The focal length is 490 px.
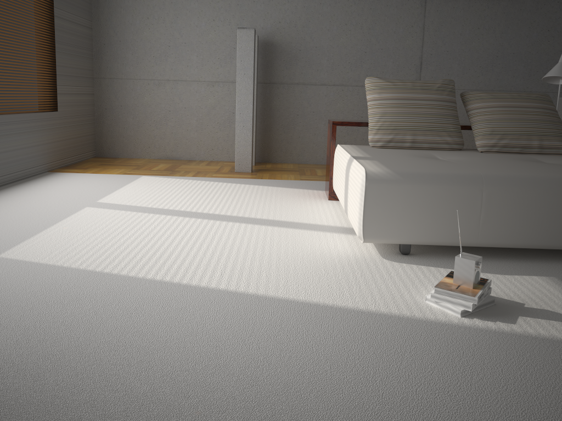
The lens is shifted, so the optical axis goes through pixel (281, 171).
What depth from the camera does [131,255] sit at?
8.99 feet

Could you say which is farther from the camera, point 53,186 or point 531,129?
point 53,186

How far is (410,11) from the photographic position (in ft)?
21.1

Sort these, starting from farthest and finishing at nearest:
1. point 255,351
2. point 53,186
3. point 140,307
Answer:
point 53,186, point 140,307, point 255,351

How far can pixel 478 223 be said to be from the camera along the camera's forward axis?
278 centimetres

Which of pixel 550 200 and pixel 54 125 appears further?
pixel 54 125

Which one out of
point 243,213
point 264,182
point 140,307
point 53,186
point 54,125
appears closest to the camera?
point 140,307

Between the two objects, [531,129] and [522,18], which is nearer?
[531,129]

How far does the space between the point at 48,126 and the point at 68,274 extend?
350cm

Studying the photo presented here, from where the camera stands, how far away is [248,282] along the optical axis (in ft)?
7.91

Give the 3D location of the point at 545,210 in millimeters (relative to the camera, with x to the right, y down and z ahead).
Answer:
(1509, 220, 2765)

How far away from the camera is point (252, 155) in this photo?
5.87 meters

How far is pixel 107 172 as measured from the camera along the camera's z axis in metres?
5.50

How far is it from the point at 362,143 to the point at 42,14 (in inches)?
166

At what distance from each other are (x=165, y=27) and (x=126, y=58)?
2.25ft

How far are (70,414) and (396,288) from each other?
1.54 metres

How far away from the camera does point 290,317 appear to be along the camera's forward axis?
6.67 ft

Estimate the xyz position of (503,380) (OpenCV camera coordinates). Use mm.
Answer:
(742, 699, 1622)

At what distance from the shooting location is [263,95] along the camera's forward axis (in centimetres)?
663

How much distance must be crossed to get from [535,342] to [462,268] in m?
0.41

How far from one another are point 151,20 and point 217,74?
3.69 feet

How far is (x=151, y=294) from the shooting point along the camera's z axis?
7.31 ft

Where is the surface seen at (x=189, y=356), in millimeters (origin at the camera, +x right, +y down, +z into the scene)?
(-322, 651, 1712)
